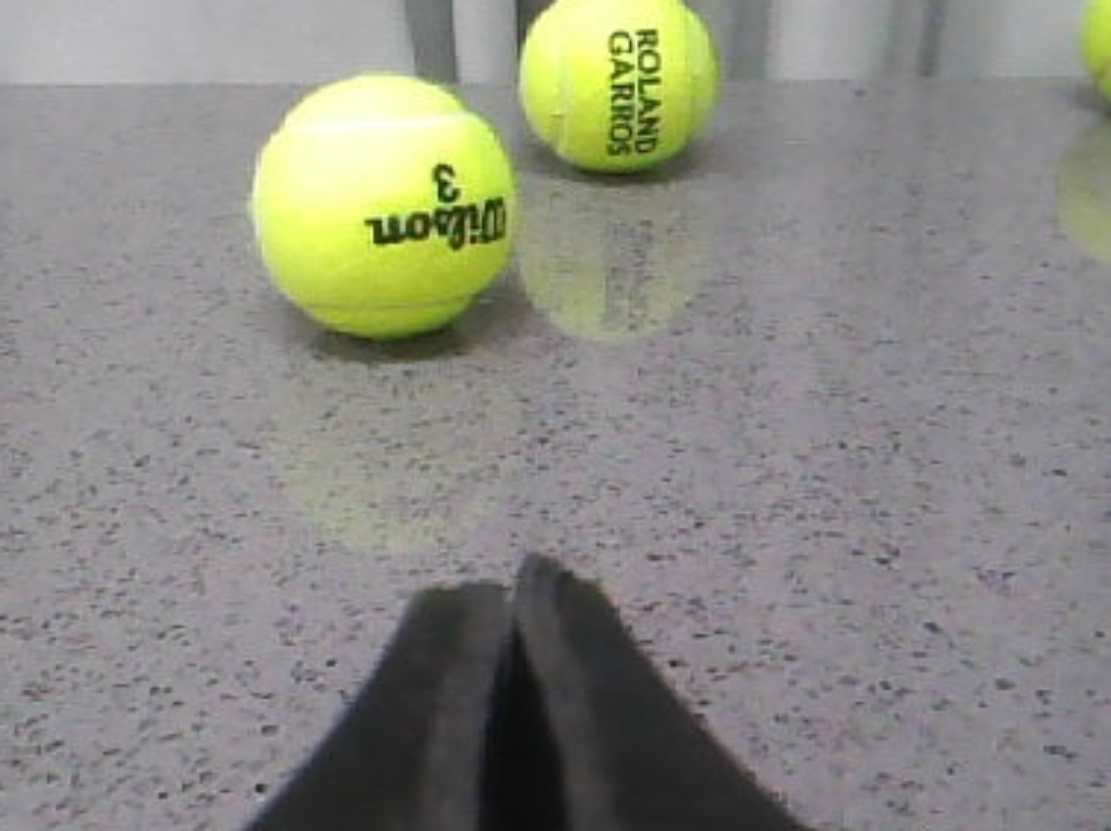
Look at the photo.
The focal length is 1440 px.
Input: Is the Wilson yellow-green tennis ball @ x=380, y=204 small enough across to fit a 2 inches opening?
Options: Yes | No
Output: No
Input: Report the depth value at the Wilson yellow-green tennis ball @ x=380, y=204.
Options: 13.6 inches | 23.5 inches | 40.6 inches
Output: 13.6 inches
